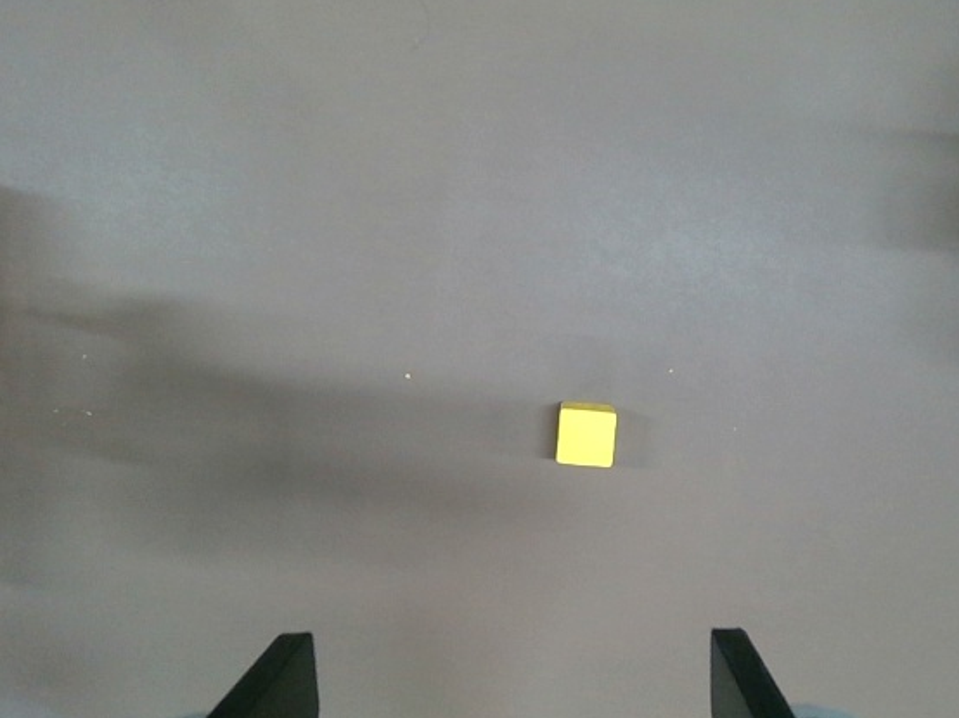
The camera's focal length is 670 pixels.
Prompt: Gripper aimed at the yellow block seen at [585, 426], within 2 cm? Reply YES or NO.
Response: NO.

Prompt: Looking down the gripper's axis, how far ahead of the tips is the yellow block seen at [585, 426]?
Response: 42.7 cm.

